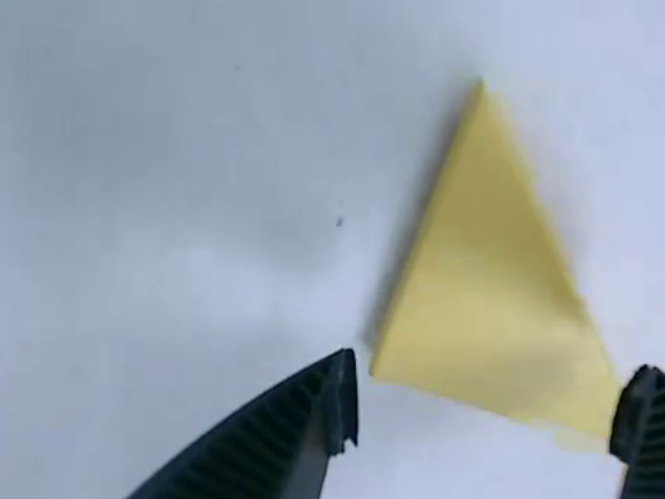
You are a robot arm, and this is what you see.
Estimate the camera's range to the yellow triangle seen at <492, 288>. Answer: about 13.4 cm
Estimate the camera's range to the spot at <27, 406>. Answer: about 16.6 cm
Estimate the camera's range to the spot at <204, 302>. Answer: about 14.8 cm
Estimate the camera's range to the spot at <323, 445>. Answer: about 11.5 cm
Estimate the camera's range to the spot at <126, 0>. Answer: about 12.3 cm
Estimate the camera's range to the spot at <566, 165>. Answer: about 12.5 cm
